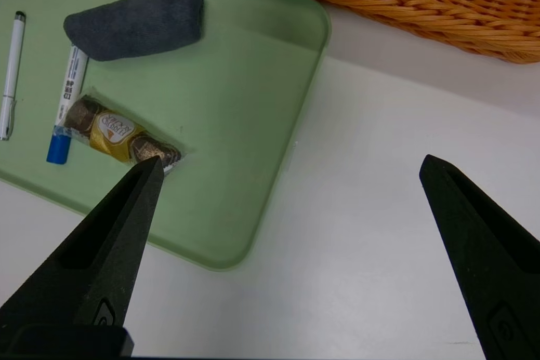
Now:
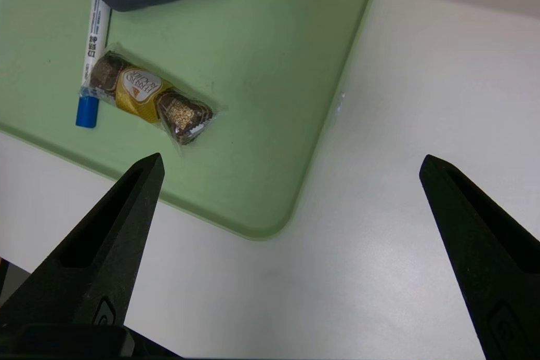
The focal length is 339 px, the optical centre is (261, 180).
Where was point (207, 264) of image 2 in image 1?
[172, 295]
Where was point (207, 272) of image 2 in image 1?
[171, 303]
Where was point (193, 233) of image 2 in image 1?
[158, 265]
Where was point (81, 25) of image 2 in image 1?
[58, 70]
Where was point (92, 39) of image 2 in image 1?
[69, 83]
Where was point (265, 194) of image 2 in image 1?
[227, 228]
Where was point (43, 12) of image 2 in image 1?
[20, 55]
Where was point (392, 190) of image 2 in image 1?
[338, 226]
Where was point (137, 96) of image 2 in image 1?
[111, 138]
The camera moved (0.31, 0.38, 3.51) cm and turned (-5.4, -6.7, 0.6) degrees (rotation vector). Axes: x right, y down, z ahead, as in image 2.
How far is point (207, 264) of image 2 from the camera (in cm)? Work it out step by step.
Same point in image 1: (172, 295)
Lens distortion: small
Corrected for the turn = (172, 295) rotated by (5.4, 6.7, -0.6) degrees = (216, 259)
Disparity in x = 216 - 207 = 9 px, too small to triangulate
Estimated depth ≈ 31.3 cm
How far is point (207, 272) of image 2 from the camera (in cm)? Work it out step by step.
Same point in image 1: (171, 303)
Lens distortion: small
Corrected for the turn = (171, 303) rotated by (5.4, 6.7, -0.6) degrees = (215, 266)
Disparity in x = 215 - 207 = 8 px, too small to triangulate
Estimated depth ≈ 31.4 cm
